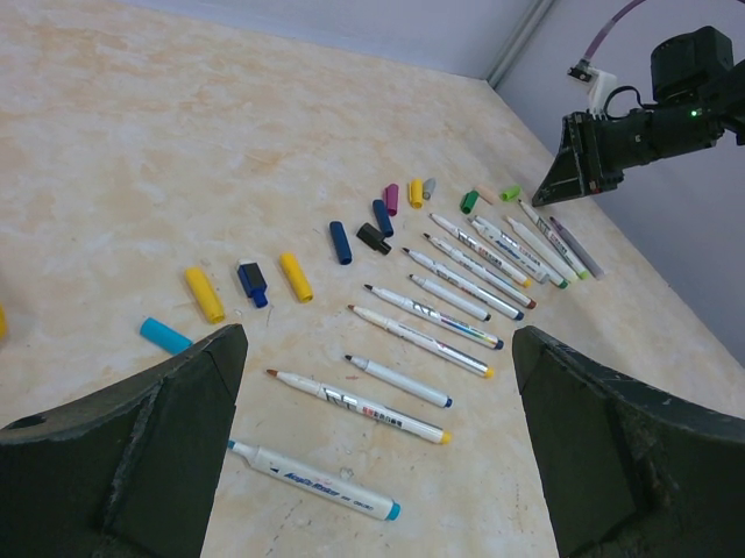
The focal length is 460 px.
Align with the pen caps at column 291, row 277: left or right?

Left for the pen caps at column 291, row 277.

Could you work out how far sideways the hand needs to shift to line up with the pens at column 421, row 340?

I'd say 33 mm right.

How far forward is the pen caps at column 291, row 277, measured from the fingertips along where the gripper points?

Approx. 143 mm.

